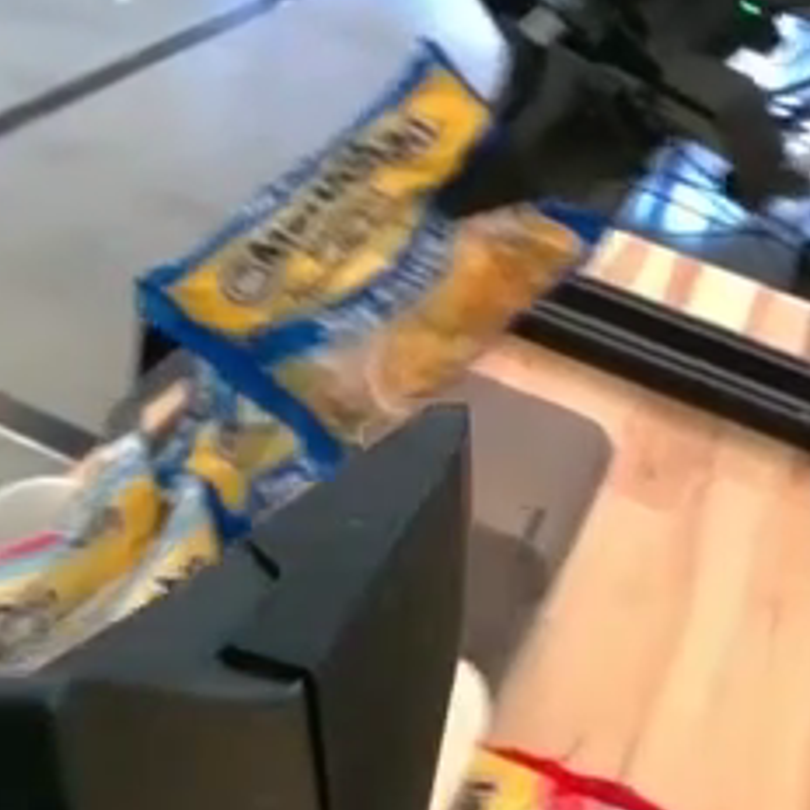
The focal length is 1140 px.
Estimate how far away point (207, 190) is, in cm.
238.5
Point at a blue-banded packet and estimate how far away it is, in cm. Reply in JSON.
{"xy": [347, 295], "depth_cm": 42.1}
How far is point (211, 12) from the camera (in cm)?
320.0
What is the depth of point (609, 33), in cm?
41.9
